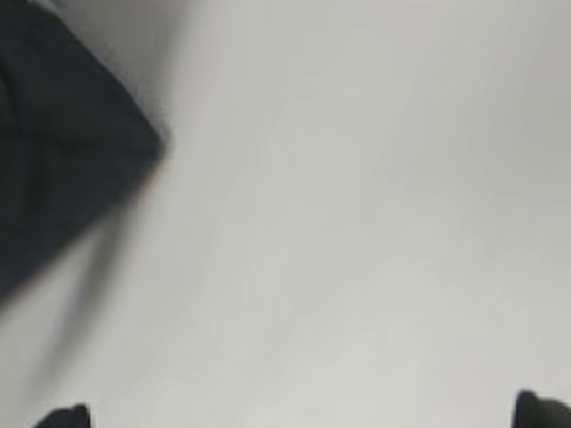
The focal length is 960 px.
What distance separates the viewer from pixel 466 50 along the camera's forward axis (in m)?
0.322

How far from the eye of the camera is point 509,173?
1.033 feet

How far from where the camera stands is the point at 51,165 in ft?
0.998

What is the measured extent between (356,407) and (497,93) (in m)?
0.115

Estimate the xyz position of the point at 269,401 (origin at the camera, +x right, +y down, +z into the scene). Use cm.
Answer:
(-0.5, 6.5, 32.9)

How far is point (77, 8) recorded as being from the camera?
0.360 meters

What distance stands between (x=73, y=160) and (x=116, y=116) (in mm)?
27

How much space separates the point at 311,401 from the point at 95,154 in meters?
0.110

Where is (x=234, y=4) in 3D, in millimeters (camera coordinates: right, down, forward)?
(-18, -73, 345)

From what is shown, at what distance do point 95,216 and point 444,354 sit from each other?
0.129 metres

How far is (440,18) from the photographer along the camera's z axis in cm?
32.5

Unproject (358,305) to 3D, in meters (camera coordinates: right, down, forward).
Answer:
(0.025, 0.031, 0.324)

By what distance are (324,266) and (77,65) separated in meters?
0.105

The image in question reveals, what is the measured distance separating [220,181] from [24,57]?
7.9 cm

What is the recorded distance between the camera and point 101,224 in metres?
0.350

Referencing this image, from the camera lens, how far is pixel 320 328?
1.070 feet

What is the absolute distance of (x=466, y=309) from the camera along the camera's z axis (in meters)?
0.315

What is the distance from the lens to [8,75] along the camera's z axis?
28.8 cm
